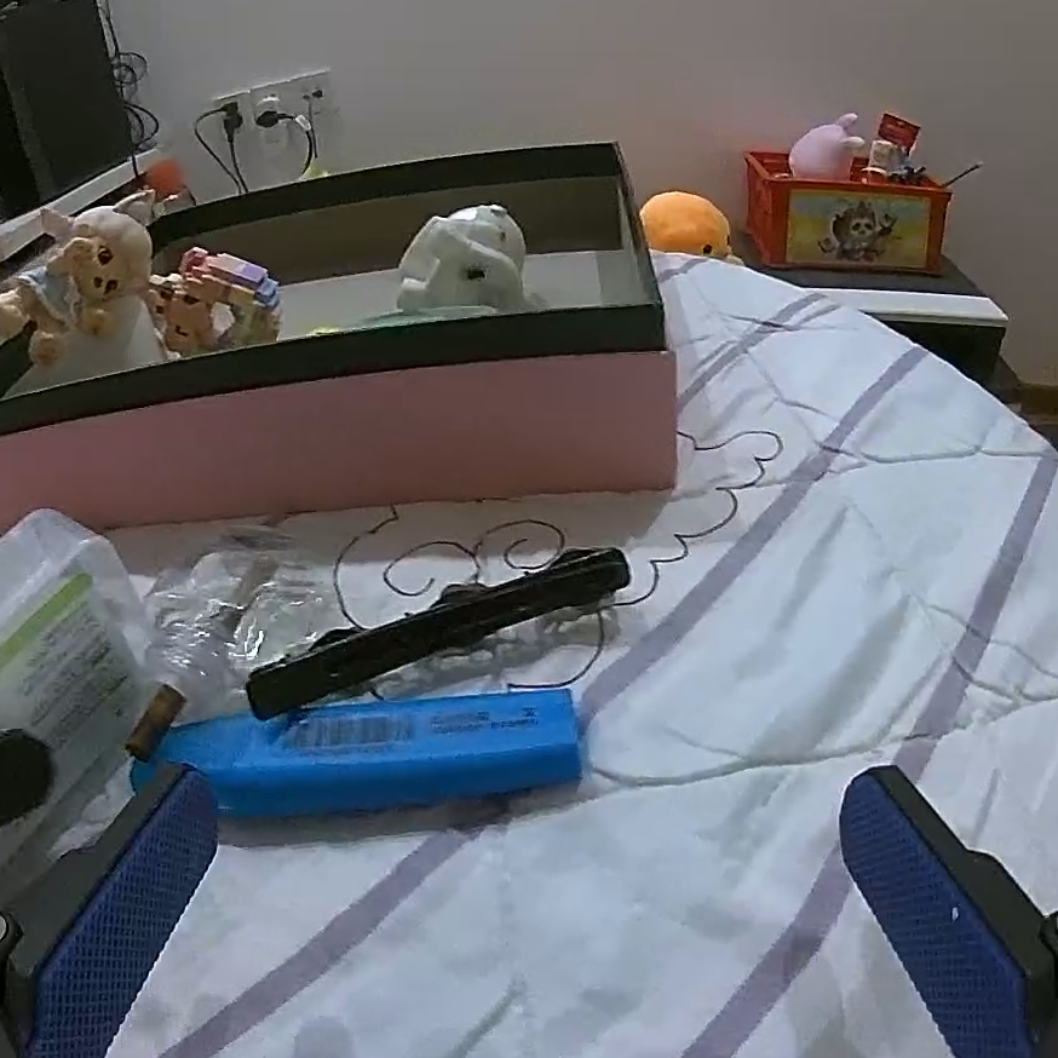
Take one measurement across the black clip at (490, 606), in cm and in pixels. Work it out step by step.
True span: about 9.3 cm
Opposite edges: (247, 692), (626, 559)
Span in the image = sqrt((626 - 247)^2 + (692 - 559)^2) = 402 px
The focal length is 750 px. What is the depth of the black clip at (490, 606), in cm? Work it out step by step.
Depth = focal length * true span / span in the image = 750 * 9.3 / 402 = 17.4 cm
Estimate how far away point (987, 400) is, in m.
0.236
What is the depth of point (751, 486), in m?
0.212
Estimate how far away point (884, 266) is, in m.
1.062
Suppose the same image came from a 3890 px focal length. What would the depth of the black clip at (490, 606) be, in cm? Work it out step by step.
Depth = focal length * true span / span in the image = 3890 * 9.3 / 402 = 90.0 cm
